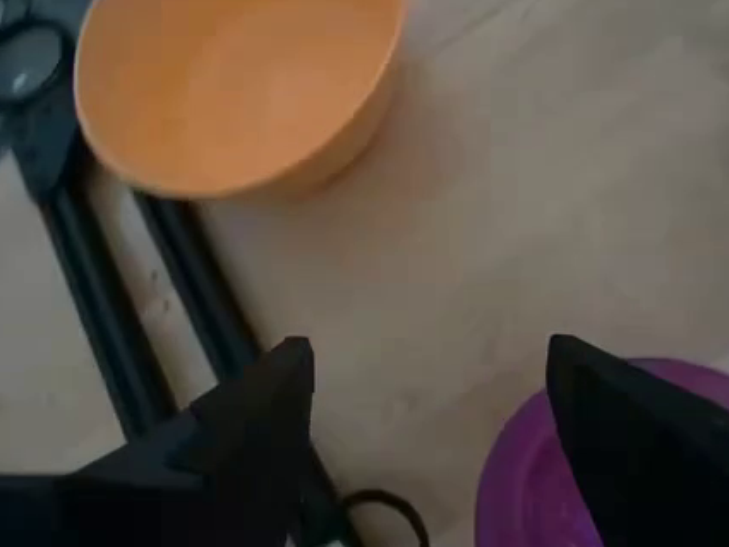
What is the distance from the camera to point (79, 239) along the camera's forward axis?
0.306m

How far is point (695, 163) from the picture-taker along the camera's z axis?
0.239 metres

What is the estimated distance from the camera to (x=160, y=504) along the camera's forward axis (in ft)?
0.161

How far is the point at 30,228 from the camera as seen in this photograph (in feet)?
1.089

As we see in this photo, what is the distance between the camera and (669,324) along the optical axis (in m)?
0.228

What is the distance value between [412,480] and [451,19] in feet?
0.766

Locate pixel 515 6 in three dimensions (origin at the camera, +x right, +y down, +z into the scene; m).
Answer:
(0.079, -0.139, 0.283)

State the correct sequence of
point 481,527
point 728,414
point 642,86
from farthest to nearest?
point 642,86
point 481,527
point 728,414

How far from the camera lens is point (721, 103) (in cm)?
24.1

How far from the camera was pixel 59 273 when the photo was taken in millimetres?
318

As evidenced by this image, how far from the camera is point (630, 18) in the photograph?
0.263 meters

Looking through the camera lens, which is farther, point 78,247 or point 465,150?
point 78,247

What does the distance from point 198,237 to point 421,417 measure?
150 mm

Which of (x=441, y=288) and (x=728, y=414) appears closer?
(x=728, y=414)

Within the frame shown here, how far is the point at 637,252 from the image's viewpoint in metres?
0.238

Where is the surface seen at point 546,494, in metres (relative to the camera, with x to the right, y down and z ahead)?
(0.075, 0.091, 0.226)

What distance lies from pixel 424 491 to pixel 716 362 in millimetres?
133

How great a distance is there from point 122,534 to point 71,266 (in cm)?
29.3

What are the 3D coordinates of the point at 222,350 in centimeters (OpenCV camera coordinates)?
(-6.8, 3.7, 27.0)

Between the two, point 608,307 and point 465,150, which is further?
point 465,150

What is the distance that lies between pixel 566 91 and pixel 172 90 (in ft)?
0.669

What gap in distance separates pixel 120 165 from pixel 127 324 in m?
0.087

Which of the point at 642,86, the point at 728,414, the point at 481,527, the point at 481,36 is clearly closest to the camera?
the point at 728,414
